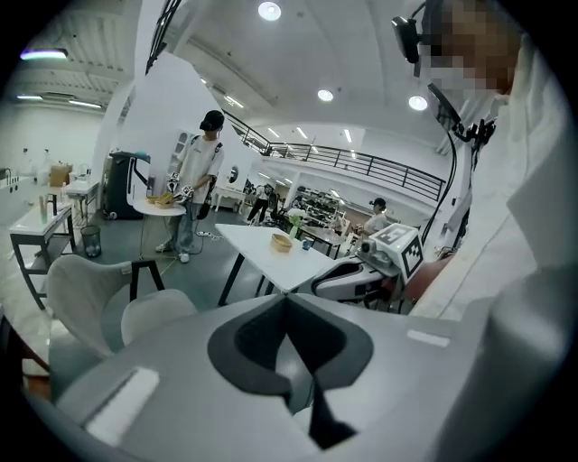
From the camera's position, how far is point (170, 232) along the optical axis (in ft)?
4.43

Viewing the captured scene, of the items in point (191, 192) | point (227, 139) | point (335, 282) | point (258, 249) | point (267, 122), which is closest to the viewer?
point (335, 282)

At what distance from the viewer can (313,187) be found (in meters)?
5.85

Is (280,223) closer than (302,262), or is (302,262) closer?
(302,262)

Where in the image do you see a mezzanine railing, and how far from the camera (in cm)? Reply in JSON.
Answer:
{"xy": [387, 166], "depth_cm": 391.7}

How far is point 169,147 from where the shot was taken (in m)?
2.31

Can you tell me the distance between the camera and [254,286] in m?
1.52

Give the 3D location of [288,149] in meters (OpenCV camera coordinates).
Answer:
(0.130, -3.697, 5.787)

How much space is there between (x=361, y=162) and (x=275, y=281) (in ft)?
18.03

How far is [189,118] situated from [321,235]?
13.357ft

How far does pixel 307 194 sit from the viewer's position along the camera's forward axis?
5.52 metres

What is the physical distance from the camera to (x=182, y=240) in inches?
55.05

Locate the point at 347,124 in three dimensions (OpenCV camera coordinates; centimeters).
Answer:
(241.2, -409.1, 431.5)

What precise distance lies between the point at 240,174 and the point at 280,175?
2.30 meters

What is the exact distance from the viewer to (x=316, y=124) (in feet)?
16.27

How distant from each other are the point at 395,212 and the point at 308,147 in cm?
469.1

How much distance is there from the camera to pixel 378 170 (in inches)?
161.38
